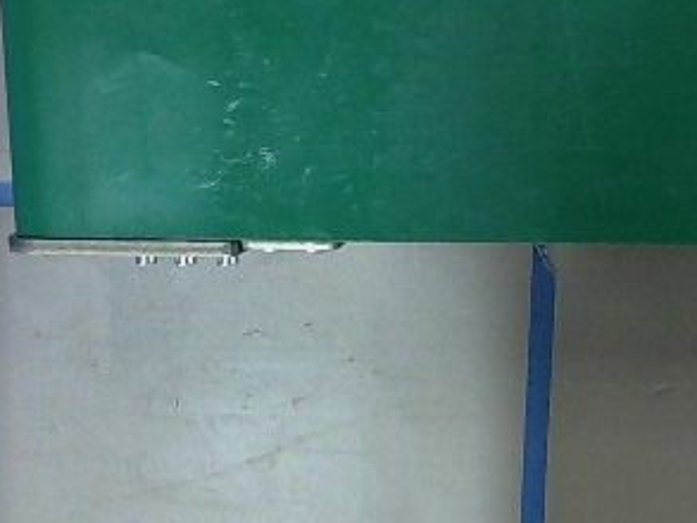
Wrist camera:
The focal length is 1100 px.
the spot at (676, 291)/the spot at (298, 184) closer to camera: The spot at (298, 184)
3D distance between the spot at (341, 103) and the spot at (63, 65): 94 mm
the spot at (341, 103) distance to camera: 376 mm
depth reading for the spot at (229, 345): 466 mm
depth reading for the spot at (5, 177): 466 mm
the spot at (167, 295) range from camera: 466 mm
depth to the spot at (63, 65): 386 mm
